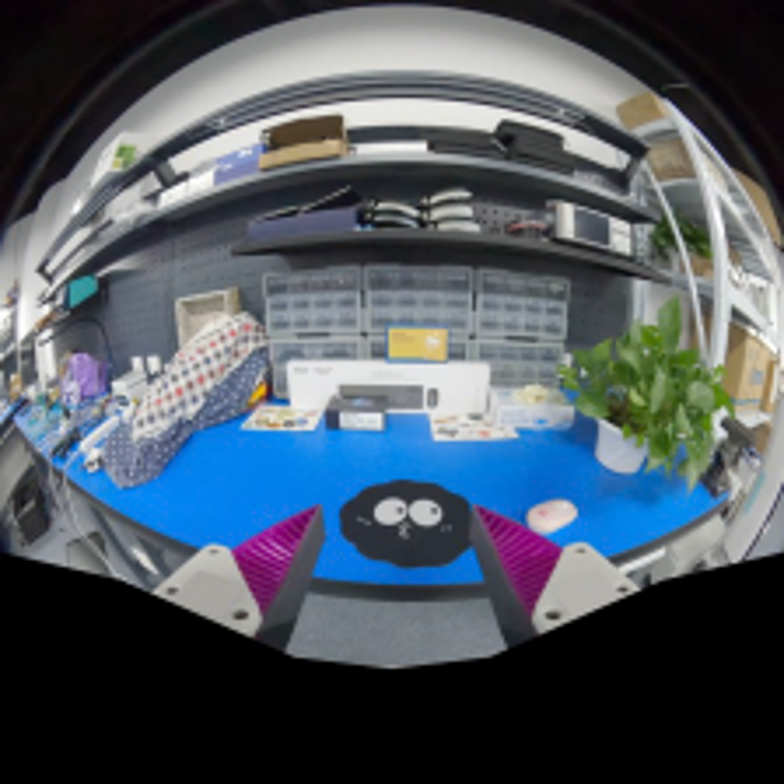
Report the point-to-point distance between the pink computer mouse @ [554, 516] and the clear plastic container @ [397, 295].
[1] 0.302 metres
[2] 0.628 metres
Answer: 2
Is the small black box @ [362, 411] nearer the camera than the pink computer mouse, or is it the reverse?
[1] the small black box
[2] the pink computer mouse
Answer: 2
